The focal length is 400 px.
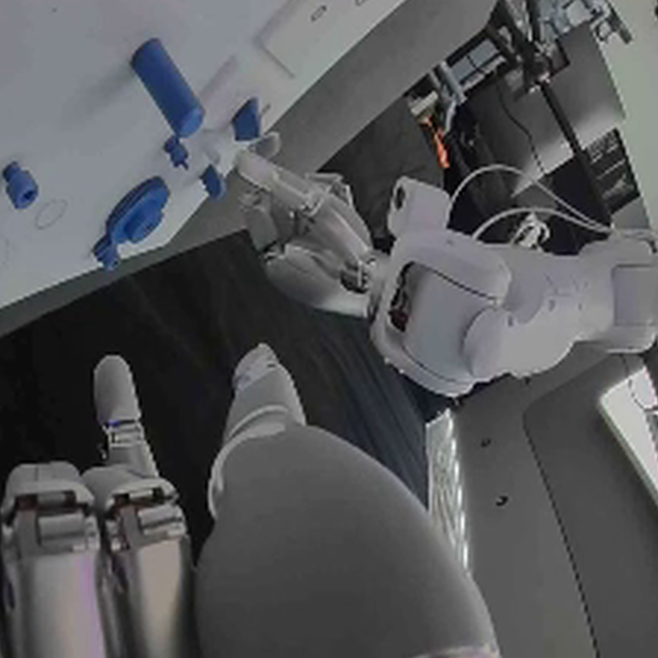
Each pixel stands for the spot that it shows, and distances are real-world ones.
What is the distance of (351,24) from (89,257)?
10.98 inches

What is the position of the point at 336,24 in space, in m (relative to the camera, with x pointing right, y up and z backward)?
(0.015, 0.195, -0.293)

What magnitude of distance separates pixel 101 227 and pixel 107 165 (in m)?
0.080

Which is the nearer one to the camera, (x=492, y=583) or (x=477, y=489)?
(x=492, y=583)

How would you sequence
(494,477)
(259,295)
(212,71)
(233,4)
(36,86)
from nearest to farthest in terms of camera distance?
(36,86)
(233,4)
(212,71)
(259,295)
(494,477)

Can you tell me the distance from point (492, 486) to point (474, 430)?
47.6cm

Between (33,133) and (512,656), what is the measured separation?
1872mm

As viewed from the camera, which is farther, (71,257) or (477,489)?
(477,489)

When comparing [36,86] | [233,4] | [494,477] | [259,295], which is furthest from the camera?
[494,477]

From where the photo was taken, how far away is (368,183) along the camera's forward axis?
1.539 metres

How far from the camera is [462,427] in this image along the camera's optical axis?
8.753ft

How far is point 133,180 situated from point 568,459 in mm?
2304

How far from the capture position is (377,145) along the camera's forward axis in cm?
148.6

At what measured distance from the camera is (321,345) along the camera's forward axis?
6.433 feet

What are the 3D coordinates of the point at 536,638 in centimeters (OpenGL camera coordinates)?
(92.1, -94.9, -134.2)

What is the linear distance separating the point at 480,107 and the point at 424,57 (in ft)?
3.634

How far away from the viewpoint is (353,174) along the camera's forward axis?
1543mm

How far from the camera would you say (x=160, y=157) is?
0.275 meters

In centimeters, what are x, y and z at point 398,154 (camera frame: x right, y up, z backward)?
(27.5, 53.2, -149.1)

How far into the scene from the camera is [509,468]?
84.36 inches

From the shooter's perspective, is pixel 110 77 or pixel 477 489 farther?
pixel 477 489

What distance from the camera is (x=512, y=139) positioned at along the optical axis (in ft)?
5.013

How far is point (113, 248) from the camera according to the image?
0.300 m
